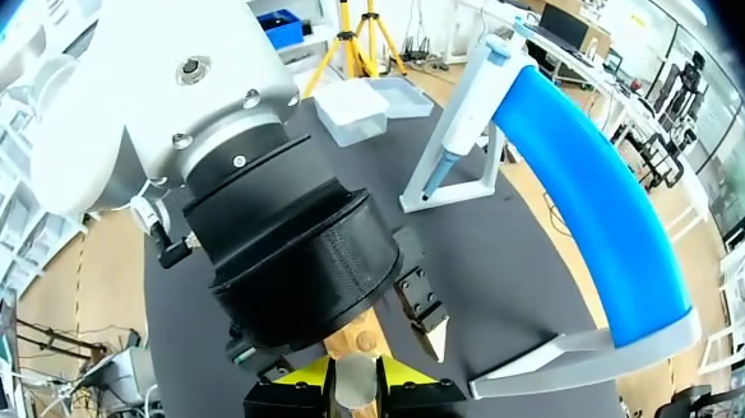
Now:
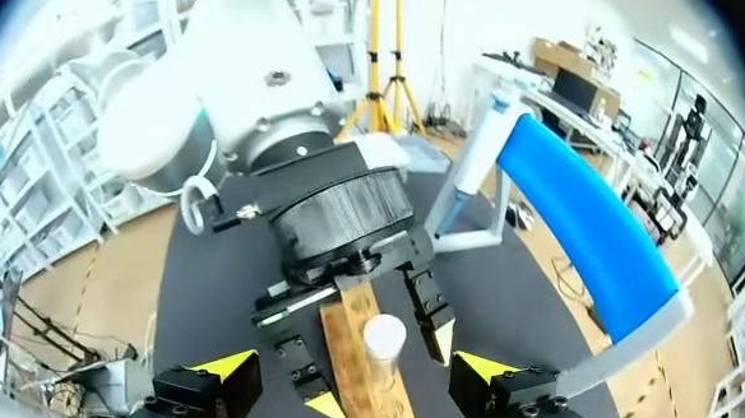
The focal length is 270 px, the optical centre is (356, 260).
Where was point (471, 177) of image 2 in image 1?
[462, 137]
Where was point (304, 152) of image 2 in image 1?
[243, 163]
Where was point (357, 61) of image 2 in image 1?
[325, 2]
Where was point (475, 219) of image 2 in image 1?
[465, 169]
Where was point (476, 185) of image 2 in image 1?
[468, 145]
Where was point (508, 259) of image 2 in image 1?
[500, 211]
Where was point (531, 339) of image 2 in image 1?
[527, 301]
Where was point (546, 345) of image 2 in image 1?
[543, 307]
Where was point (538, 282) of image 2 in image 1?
[534, 237]
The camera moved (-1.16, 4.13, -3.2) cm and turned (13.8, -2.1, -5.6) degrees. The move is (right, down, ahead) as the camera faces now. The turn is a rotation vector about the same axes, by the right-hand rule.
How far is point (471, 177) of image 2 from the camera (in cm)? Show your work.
Same point in image 1: (462, 137)
Lens distortion: too large to triangulate
Estimated depth: about 26.6 cm
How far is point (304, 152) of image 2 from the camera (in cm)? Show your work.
Same point in image 1: (243, 163)
Lens distortion: too large to triangulate
Estimated depth: about 14.9 cm
